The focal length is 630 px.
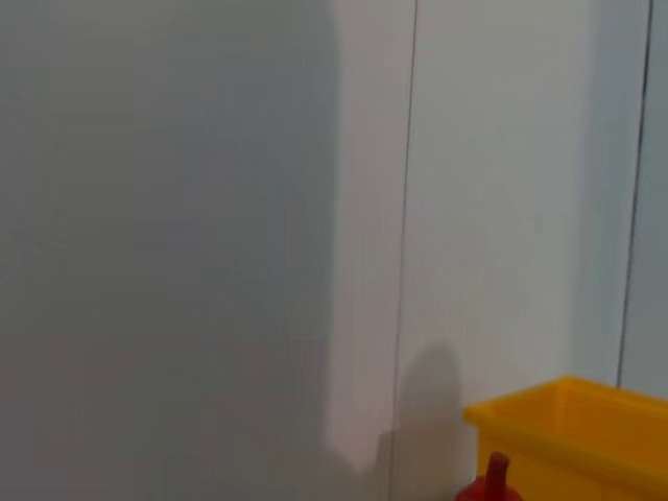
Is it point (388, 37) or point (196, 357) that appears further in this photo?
point (388, 37)

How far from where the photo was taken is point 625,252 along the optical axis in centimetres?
75.1

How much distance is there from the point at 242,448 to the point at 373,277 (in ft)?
0.494

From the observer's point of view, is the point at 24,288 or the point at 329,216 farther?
the point at 329,216

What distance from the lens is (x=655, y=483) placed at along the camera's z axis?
1.108ft

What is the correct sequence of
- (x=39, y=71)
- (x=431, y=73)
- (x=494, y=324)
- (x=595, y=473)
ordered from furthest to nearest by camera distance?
(x=494, y=324) > (x=431, y=73) > (x=595, y=473) > (x=39, y=71)

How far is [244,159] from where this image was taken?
0.378 m

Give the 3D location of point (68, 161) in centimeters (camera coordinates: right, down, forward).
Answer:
(-12.6, -4.5, 31.2)

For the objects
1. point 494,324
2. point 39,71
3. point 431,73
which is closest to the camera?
point 39,71

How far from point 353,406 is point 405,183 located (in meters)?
0.170

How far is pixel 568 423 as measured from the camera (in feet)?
1.664

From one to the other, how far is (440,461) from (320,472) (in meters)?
0.143

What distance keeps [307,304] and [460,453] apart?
0.789 feet

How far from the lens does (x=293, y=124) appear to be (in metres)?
0.401

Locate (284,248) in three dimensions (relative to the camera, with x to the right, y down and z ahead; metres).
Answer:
(-0.027, -0.003, 0.406)

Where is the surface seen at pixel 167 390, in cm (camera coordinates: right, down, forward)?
(-9.1, 7.8, 36.3)

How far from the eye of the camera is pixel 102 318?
0.332 m

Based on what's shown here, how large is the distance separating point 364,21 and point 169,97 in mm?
160

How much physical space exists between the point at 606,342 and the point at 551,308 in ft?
0.475

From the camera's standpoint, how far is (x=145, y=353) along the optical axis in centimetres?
35.0

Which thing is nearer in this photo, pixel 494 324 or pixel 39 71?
pixel 39 71

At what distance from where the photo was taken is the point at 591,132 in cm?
67.0

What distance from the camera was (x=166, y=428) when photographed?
0.365 meters
